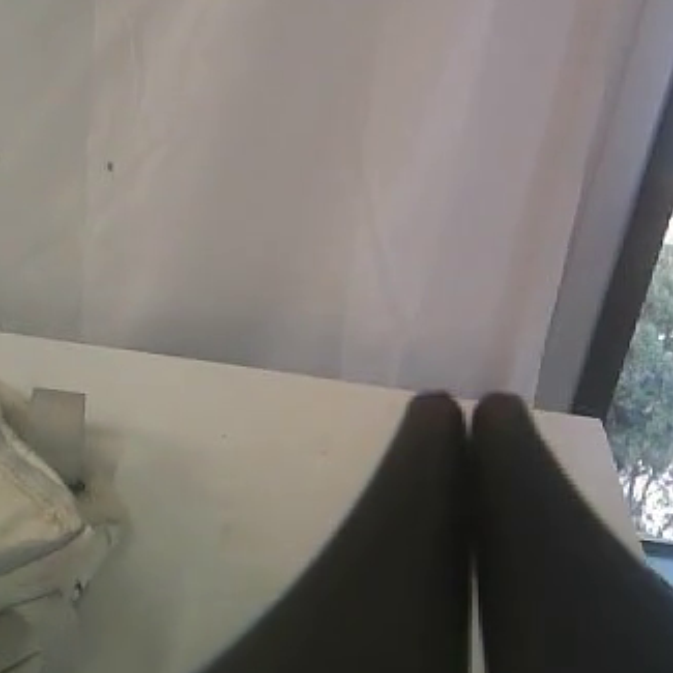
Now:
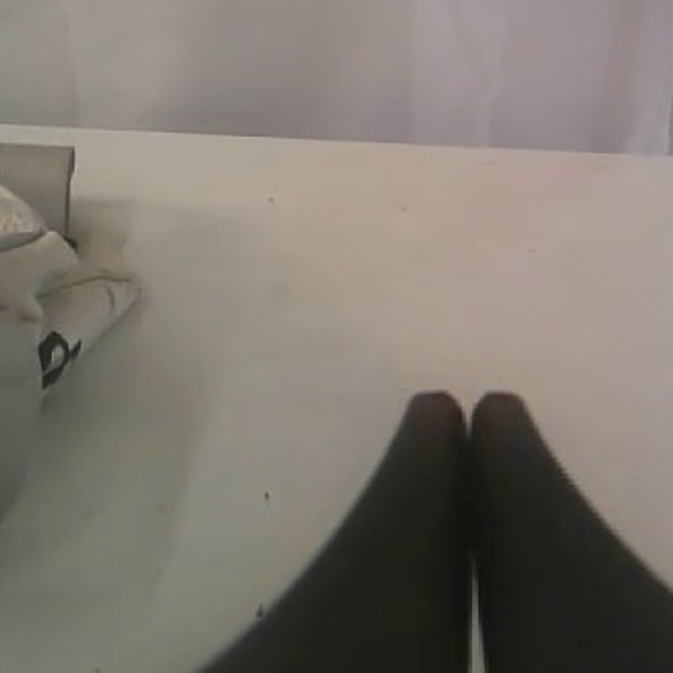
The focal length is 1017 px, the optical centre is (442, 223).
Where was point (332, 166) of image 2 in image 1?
[275, 398]
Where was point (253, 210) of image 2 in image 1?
[212, 442]
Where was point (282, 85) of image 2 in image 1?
[244, 316]
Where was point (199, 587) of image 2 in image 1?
out of view
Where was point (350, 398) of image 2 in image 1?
hidden
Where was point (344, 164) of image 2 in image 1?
[285, 396]
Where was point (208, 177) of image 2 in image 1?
[180, 404]
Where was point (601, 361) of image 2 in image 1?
hidden
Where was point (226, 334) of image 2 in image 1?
[187, 568]
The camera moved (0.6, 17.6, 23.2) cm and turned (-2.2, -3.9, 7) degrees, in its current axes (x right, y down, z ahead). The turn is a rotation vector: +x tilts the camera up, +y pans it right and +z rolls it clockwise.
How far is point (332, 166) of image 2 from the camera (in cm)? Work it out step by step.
Same point in image 1: (275, 398)
Lens distortion: small
Without the rotation = (275, 398) rotated by (2.2, 3.9, -7) degrees = (366, 371)
Disparity in y = 371 − 166 = 205 px
Pixels from centre = 371 − 223 = 148 px
Depth = (focal length × move down − pixels from centre × move ahead) / disparity = (1017 × 17.6 − 148 × 23.2) / 205 = (17899.2 − 3433.6) / 205 = 14465.6 / 205 = 70.6 cm
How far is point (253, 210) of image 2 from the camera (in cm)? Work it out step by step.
Same point in image 1: (212, 442)
Lens distortion: small
Without the rotation = (212, 442) rotated by (2.2, 3.9, -7) degrees = (310, 421)
Disparity in y = 421 − 210 = 211 px
Pixels from centre = 421 − 223 = 198 px
Depth = (focal length × move down − pixels from centre × move ahead) / disparity = (1017 × 17.6 − 198 × 23.2) / 211 = (17899.2 − 4593.6) / 211 = 13305.6 / 211 = 63.1 cm
